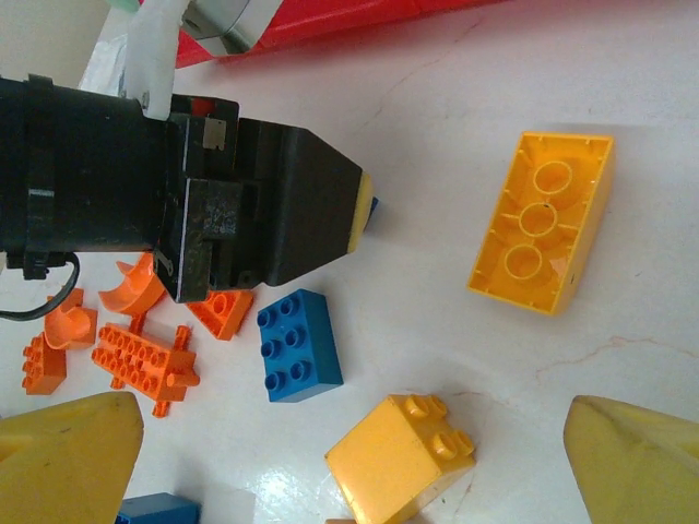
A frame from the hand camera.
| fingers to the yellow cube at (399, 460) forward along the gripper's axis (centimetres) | 3.1 |
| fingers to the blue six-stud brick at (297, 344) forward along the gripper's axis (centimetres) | 9.2 |
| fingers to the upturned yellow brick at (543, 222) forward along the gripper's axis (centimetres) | 7.5 |
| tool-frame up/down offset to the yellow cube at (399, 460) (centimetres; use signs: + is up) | -5.4 |
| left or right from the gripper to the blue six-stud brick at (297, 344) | left |
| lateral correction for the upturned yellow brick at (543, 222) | right |
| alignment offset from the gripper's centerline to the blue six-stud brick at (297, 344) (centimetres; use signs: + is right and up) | [-2.5, -5.2] |
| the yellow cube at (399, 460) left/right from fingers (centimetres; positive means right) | 1.6 |
